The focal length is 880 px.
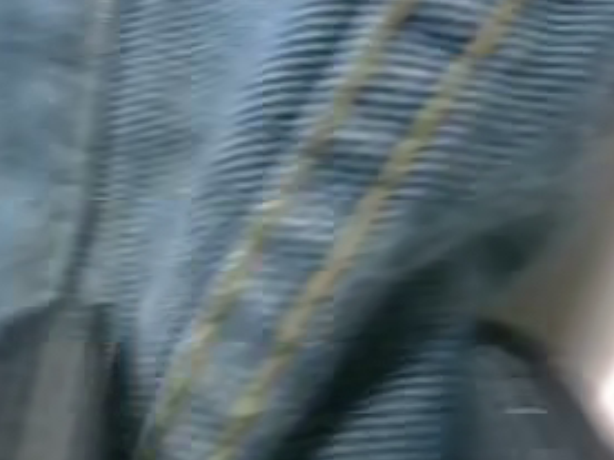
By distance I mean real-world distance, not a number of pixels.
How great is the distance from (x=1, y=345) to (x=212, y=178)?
0.084ft

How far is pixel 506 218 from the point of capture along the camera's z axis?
7.9 centimetres

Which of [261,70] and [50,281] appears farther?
[50,281]

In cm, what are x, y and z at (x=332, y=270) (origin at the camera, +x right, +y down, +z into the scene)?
(0.2, 0.3, 7.1)

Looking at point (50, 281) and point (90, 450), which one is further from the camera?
point (50, 281)

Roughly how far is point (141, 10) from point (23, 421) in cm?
5.0

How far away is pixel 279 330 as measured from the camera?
7.1 cm

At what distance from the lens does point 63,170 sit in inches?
3.94

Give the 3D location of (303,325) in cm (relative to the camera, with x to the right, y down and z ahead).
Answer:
(-0.1, 0.8, 7.1)

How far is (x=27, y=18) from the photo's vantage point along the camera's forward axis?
0.105m

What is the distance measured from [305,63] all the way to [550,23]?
0.77 inches

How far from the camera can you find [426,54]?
0.234ft

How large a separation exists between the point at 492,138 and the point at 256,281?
22mm

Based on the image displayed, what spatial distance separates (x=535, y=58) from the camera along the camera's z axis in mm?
74

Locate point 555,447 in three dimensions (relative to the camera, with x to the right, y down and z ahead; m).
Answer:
(0.019, 0.017, 0.069)

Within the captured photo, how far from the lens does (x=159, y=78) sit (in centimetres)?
9.3

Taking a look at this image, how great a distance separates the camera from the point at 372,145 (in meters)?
0.071

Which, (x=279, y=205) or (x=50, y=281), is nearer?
(x=279, y=205)

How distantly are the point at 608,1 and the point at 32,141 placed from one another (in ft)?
0.206

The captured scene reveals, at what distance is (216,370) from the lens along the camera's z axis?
0.073 m

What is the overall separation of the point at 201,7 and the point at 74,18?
0.019m
